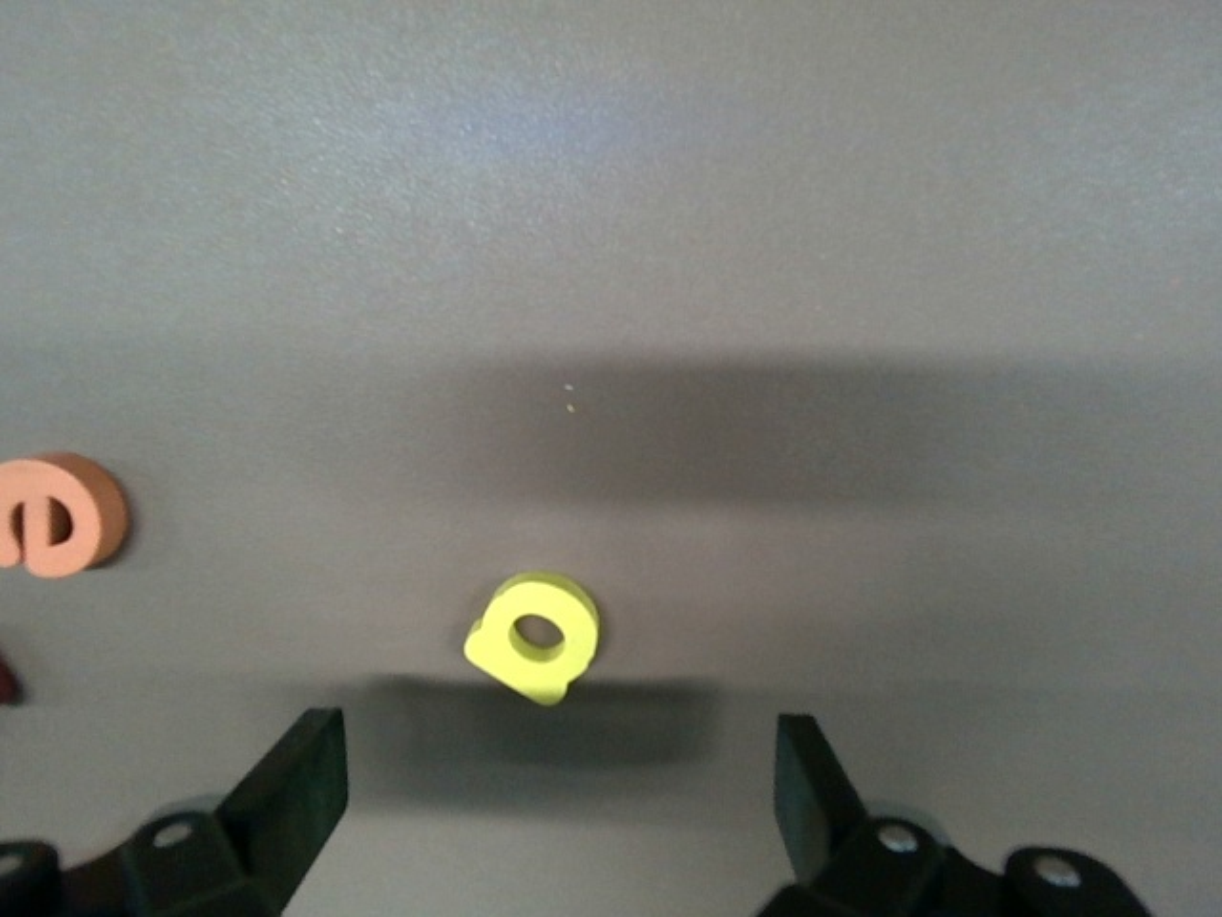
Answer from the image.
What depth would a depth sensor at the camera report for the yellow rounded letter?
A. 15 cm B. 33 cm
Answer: A
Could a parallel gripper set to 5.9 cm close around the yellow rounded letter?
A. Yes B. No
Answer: A
